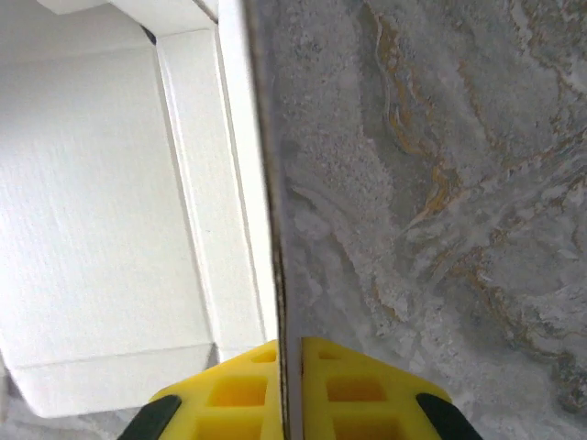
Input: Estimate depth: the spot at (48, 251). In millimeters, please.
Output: about 229 millimeters
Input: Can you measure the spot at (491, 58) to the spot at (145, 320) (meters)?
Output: about 0.278 meters
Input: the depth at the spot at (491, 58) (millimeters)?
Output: about 219 millimeters
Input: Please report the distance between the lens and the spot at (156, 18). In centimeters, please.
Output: about 19.6 centimeters
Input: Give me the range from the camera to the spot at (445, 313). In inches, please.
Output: about 9.7 inches
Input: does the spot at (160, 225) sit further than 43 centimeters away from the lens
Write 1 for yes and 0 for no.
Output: 0
